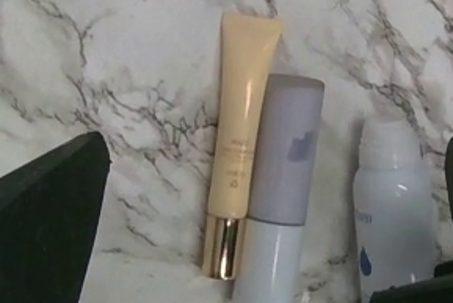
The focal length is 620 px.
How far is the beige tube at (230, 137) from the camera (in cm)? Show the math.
Actual size: about 12.5 cm
Edge pixels: (205, 273), (254, 17)
Size in pixels = sqrt((254 - 205)^2 + (273 - 17)^2) = 261 px
Distance = focal length * actual size / size in pixels = 620 * 12.5 / 261 = 29.7 cm
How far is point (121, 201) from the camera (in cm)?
27.2
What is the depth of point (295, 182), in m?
0.296
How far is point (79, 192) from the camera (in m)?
0.132
